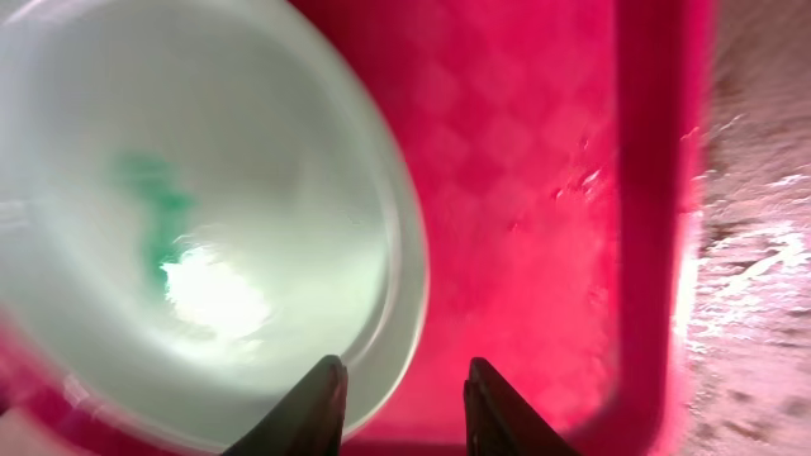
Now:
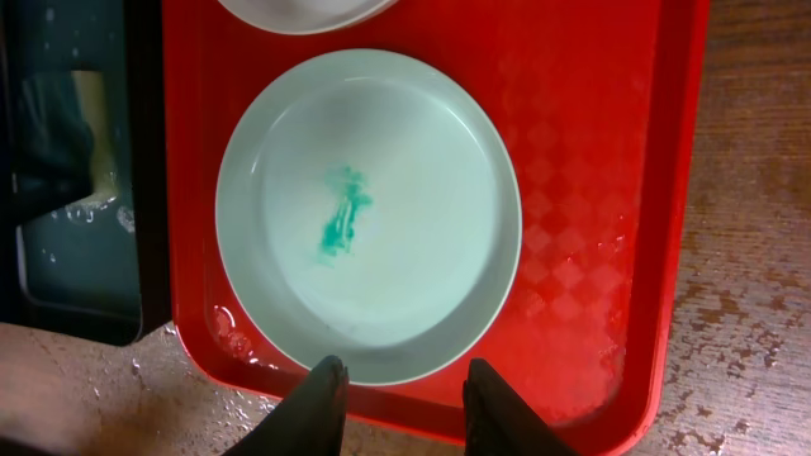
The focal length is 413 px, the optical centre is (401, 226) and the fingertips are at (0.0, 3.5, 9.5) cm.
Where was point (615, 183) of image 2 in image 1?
[566, 83]
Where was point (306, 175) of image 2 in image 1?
[86, 180]
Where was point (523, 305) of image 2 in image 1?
[456, 309]
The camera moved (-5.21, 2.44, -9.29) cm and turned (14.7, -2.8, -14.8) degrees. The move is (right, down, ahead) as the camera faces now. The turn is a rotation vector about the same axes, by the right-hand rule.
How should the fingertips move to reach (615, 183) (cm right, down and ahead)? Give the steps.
Same point in image 1: (566, 83)
Lens distortion: small
Without the rotation = (566, 83) rotated by (-14.7, 2.8, 14.8) degrees = (600, 239)
Disparity in y = 239 - 183 = 56 px
Pixels from centre = 239 - 226 = 13 px
Depth = (focal length * move down - pixels from centre * move ahead) / disparity = (413 * 2.44 - 13 * (-9.29)) / 56 = (1007.72 - (-120.77)) / 56 = 1128.49 / 56 = 20.2 cm
Right of the camera = (x - centre x) * depth / focal length = (615 - 401) * 20.2 / 413 = 10.5 cm
Down from the camera = (y - centre y) * depth / focal length = (183 - 226) * 20.2 / 413 = -2.1 cm
From the fingertips = (right, down, depth) - fingertips = (10.5, -2.1, 20.2) - (0.0, 3.5, 9.5) = (10.5, -5.6, 10.7) cm
If I closed now, would that point be between the fingertips? no
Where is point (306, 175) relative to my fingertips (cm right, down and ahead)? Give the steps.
Same point in image 1: (86, 180)
Lens distortion: small
Without the rotation = (86, 180) rotated by (-14.7, 2.8, 14.8) degrees = (130, 212)
Disparity in x = 130 - 306 = -176 px
Pixels from centre = 130 - 401 = -271 px
Depth = (focal length * move right - pixels from centre * move ahead) / disparity = (413 * (-5.21) - (-271) * (-9.29)) / (-176) = (-2151.73 - 2517.59) / (-176) = -4669.32 / (-176) = 26.5 cm
Right of the camera = (x - centre x) * depth / focal length = (306 - 401) * 26.5 / 413 = -6.1 cm
Down from the camera = (y - centre y) * depth / focal length = (175 - 226) * 26.5 / 413 = -3.3 cm
From the fingertips = (right, down, depth) - fingertips = (-6.1, -3.3, 26.5) - (0.0, 3.5, 9.5) = (-6.1, -6.8, 17.0) cm
If I closed now, would that point be between the fingertips? no
